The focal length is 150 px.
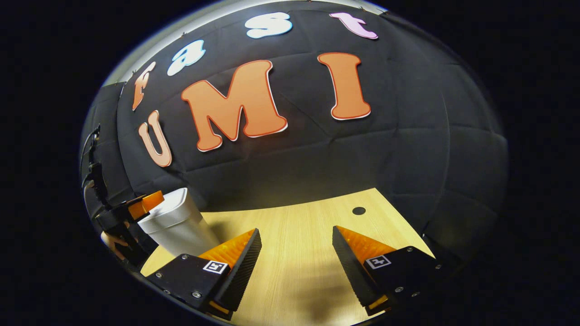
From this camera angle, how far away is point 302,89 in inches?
19.00

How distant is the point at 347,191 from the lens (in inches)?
26.86

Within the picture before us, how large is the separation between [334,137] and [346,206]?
1.129ft

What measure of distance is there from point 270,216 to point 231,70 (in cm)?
73.5

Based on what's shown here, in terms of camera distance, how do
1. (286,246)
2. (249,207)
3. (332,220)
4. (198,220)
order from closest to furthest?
(198,220) → (286,246) → (332,220) → (249,207)

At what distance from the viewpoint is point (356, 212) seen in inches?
21.26

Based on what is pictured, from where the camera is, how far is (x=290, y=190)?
25.91 inches

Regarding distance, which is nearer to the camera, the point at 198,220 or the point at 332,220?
the point at 198,220

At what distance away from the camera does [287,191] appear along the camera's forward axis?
2.164 feet

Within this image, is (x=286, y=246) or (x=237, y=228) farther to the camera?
(x=237, y=228)

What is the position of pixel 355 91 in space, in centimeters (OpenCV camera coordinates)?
(27.9, -36.2, 49.5)

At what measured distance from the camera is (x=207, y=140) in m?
0.517

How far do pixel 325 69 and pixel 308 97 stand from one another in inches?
6.75

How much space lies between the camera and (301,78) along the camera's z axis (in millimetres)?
463

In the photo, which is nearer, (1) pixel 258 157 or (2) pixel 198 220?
(2) pixel 198 220

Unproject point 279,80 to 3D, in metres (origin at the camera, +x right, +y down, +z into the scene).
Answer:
(-0.040, -0.371, 0.459)

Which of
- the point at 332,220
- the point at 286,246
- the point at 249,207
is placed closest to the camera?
the point at 286,246

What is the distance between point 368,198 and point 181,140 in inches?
36.22

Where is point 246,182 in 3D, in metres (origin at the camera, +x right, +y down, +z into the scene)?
(-0.197, 0.078, 0.627)

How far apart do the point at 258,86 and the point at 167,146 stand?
0.525m

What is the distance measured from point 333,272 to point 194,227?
42.3 cm

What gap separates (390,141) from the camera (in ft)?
1.922

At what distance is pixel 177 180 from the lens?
604 millimetres
